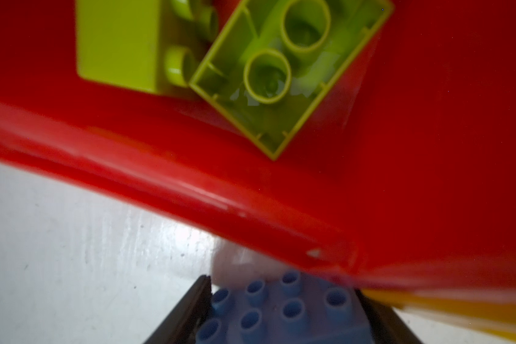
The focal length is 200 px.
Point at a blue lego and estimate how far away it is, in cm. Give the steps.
Location: (298, 314)
Edge pixels: (209, 312), (364, 312)
Span in pixels = 364 − 209 = 155 px
Real span ≈ 5.8 cm
Distance from the camera = focal length × real span ÷ span in pixels = 200 × 5.8 ÷ 155 = 7.5 cm
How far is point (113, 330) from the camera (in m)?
0.112
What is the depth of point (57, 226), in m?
0.100
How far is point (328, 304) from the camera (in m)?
0.071
